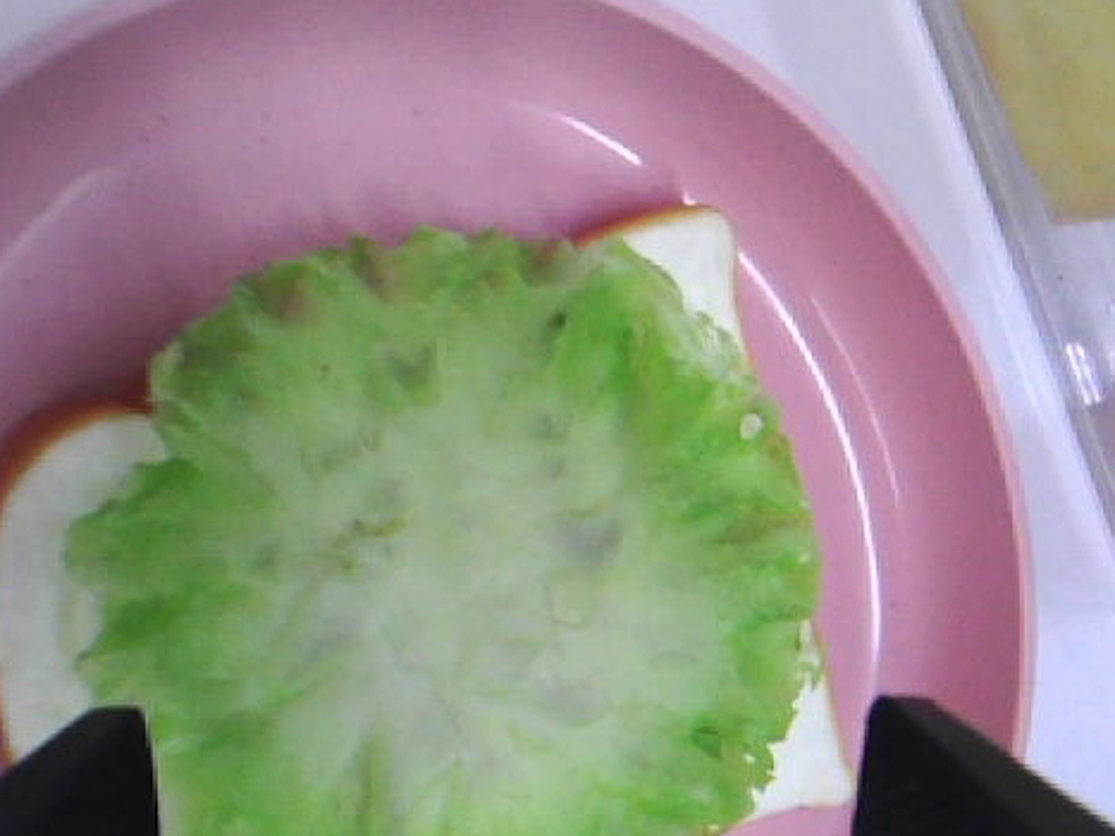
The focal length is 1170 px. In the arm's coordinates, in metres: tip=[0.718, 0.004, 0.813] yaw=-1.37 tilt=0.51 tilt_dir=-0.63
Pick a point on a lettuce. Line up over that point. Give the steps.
Lettuce: pixel (457, 576)
Going straight down, the gripper lands at: (353, 683)
Error right in the picture ≈ 0.015 m
Error up in the picture ≈ 0.015 m
Picture right, in the arm's axes = (cos(yaw), sin(yaw)) = (cos(-1.37), sin(-1.37)) = (0.199, -0.980)
Picture up, in the arm's axes = (-sin(yaw), cos(yaw)) = (0.980, 0.199)
Move = error right · picture right + error up · picture up = 0.015 · (0.199, -0.980) + 0.015 · (0.980, 0.199) = (0.018, -0.012) m
Goal = tip + move = (0.718, 0.004) + (0.018, -0.012) = (0.736, -0.008) m
Length of the move = √(0.018² + (-0.012)²) = 0.022 m
Lined up already (within 0.02 m)? 0.022 ≥ 0.02, so no
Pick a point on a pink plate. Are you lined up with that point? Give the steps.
Pink plate: pixel (235, 115)
Going straight down, the gripper lands at: (353, 683)
Error right in the picture ≈ -0.015 m
Error up in the picture ≈ 0.084 m
Picture right, in the arm's axes = (cos(yaw), sin(yaw)) = (cos(-1.37), sin(-1.37)) = (0.199, -0.980)
Picture up, in the arm's axes = (-sin(yaw), cos(yaw)) = (0.980, 0.199)
Move = error right · picture right + error up · picture up = -0.015 · (0.199, -0.980) + 0.084 · (0.980, 0.199) = (0.079, 0.031) m
Goal = tip + move = (0.718, 0.004) + (0.079, 0.031) = (0.797, 0.035) m
Length of the move = √(0.079² + 0.031²) = 0.085 m
Lined up (within 0.02 m)? 0.085 ≥ 0.02, so no
